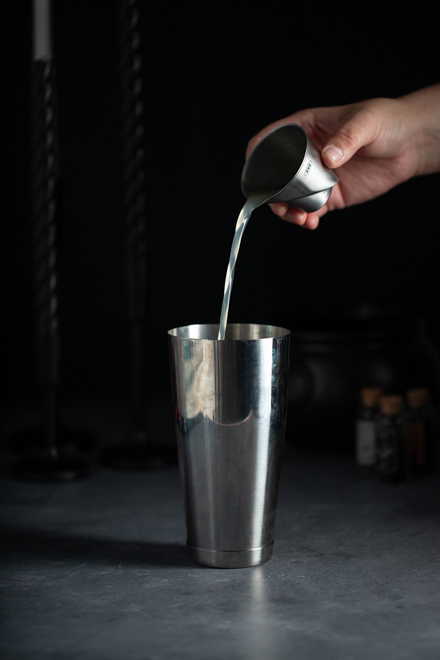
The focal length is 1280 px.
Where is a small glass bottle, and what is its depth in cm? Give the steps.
Pixel: (367, 431)
Edges: (363, 476), (369, 387)
Span in pixels = sqrt((369 - 363)**2 + (476 - 387)**2) = 89 px
True span ~ 7.5 cm
Depth = focal length * true span / span in pixels = 1280 * 7.5 / 89 = 107.9 cm
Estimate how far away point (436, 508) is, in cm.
99.6
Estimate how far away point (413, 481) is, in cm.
107.3
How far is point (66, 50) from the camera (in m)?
1.346
